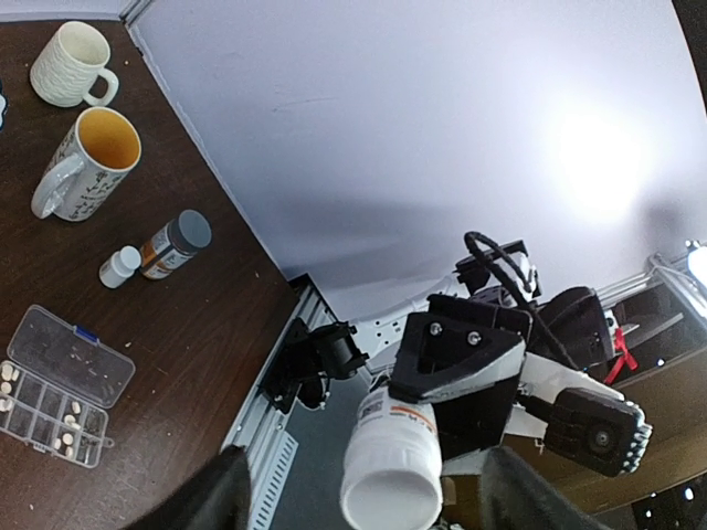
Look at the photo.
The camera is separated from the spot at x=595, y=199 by sixty-two centimetres.
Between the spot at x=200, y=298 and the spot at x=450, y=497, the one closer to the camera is the spot at x=200, y=298.
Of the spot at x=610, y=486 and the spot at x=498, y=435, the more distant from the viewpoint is the spot at x=610, y=486.
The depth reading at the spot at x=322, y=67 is fifty-nine centimetres.
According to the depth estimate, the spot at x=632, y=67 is forty-nine centimetres from the camera.
